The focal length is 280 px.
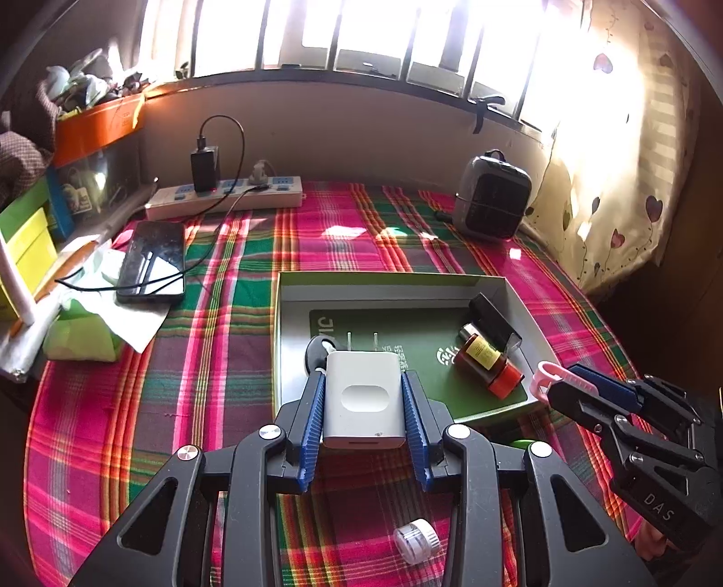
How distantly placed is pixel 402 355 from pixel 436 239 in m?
0.22

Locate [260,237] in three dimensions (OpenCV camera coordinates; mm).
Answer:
(-123, -86, 322)

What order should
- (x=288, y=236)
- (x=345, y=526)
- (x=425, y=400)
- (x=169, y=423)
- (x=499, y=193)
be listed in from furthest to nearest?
(x=499, y=193)
(x=288, y=236)
(x=169, y=423)
(x=345, y=526)
(x=425, y=400)

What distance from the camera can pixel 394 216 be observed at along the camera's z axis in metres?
0.42

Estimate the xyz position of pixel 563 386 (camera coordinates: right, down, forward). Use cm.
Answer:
(11.4, 4.5, 12.1)

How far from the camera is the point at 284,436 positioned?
74mm

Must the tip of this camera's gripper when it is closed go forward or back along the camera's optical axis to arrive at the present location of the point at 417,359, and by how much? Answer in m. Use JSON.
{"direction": "forward", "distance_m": 0.099}

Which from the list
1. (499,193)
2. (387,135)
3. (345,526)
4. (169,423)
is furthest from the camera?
(387,135)

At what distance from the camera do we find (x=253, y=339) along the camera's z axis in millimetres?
218

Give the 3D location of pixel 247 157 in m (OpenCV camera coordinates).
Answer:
(-0.221, -0.292, 0.456)

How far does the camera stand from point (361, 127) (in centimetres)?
45.4

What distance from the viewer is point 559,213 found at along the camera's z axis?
521 mm

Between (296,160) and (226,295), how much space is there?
0.36 m

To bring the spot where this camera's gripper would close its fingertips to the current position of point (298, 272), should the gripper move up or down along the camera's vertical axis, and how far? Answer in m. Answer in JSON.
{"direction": "up", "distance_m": 0.063}

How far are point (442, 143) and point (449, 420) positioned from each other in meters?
0.57

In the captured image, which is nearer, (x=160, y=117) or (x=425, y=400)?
(x=425, y=400)

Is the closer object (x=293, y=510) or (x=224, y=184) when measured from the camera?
(x=293, y=510)

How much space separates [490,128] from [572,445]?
595 millimetres

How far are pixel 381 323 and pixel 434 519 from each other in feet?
0.56

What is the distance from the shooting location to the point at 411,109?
43.6cm

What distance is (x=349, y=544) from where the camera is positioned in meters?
0.12

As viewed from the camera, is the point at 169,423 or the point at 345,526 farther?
the point at 169,423

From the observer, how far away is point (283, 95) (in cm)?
39.0

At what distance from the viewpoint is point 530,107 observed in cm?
43.3

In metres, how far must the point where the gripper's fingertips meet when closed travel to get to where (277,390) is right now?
0.06

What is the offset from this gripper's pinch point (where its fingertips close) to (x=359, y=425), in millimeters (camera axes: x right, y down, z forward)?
(0, 10, -33)

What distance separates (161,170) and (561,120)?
878 millimetres
